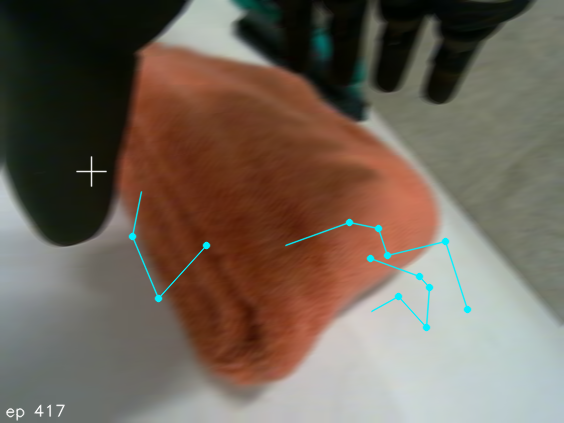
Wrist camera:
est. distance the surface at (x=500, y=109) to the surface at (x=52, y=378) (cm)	74.0
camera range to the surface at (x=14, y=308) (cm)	10.5
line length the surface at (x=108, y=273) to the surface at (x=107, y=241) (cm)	1.4
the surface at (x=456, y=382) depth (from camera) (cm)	22.7
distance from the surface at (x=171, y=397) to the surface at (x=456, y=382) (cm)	19.7
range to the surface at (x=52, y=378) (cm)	10.0
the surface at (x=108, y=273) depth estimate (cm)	12.9
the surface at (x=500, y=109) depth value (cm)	62.4
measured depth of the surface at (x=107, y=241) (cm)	13.7
